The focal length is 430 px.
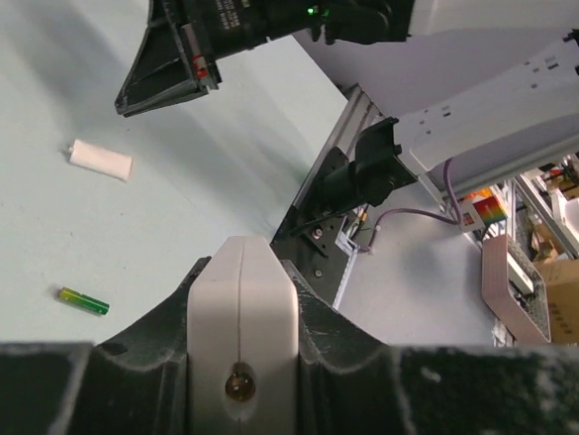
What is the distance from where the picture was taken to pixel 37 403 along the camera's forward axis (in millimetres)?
37

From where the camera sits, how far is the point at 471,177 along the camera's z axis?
892 millimetres

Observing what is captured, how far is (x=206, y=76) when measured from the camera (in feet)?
1.199

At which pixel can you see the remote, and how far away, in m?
[242, 281], 0.072 m

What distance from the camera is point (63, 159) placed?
39.4 centimetres

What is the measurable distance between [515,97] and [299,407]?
0.458 m

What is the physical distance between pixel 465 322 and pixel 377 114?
0.428 meters

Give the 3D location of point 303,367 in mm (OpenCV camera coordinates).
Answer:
(2, 25, 73)

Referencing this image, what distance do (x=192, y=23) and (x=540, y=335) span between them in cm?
87.1

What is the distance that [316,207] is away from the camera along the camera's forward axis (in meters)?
0.609

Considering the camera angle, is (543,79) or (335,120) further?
(335,120)

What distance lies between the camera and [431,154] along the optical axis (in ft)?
1.670

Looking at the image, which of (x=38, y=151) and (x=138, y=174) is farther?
(x=138, y=174)

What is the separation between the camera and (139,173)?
44.6 centimetres

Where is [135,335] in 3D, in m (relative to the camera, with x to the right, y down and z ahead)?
(-0.031, 0.023, 0.082)

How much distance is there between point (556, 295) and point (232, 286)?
3.585 m

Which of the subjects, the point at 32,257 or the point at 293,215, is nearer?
the point at 32,257

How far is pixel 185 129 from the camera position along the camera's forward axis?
0.512 meters
